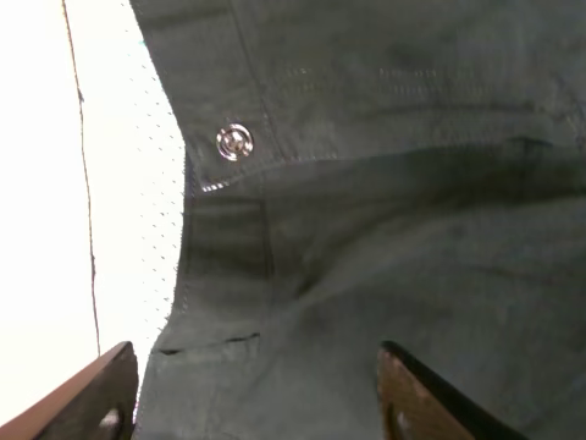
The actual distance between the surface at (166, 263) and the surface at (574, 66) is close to 22.2 centimetres.
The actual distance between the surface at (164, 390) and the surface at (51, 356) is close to 5.7 centimetres.
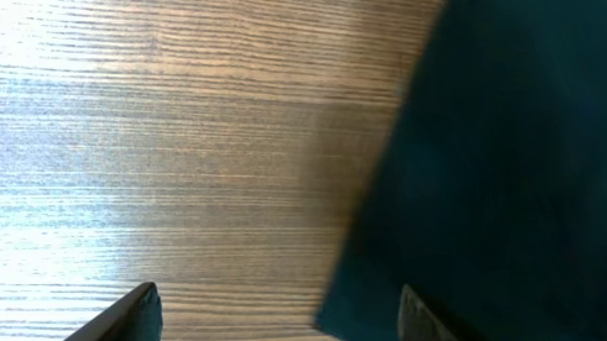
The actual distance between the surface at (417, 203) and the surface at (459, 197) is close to 2.8 centimetres.
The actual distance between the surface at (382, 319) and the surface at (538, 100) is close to 17.9 centimetres.
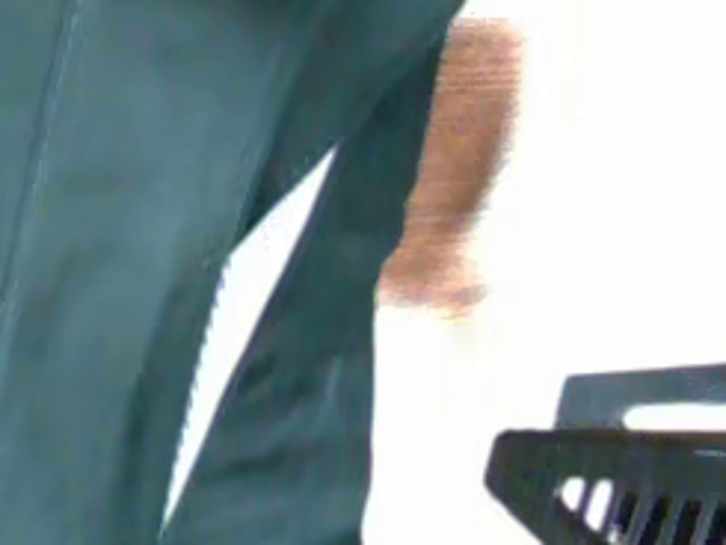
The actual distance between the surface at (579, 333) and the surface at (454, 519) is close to 6.1 centimetres.
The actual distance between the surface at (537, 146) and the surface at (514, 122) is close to 1.0 centimetres.
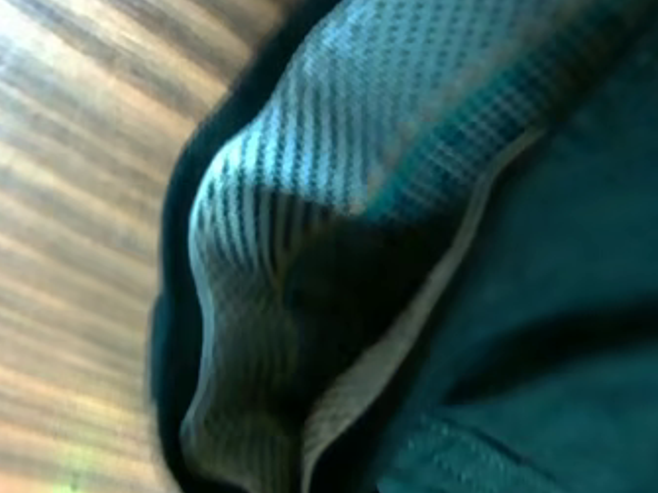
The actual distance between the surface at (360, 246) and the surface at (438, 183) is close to 1.4 centimetres.
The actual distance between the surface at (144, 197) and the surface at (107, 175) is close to 0.6 centimetres.
